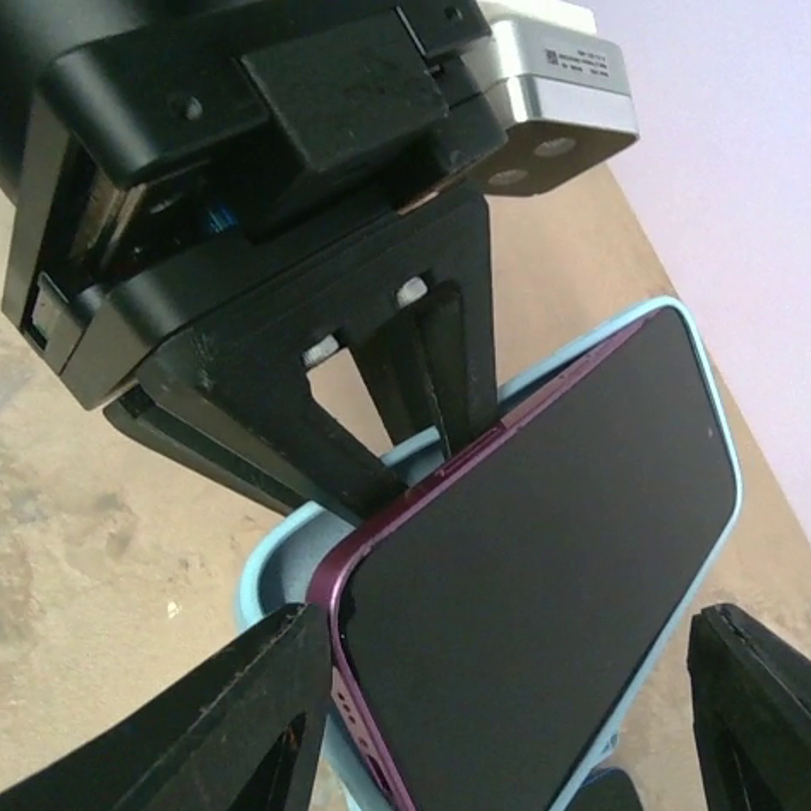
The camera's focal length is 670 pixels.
which way does the blue case @ x=282, y=564 need to move to get to the slim purple phone? left or right? right
do the fingertips undershoot the slim purple phone when the gripper goes 50 millimetres forward? (Y/N) N
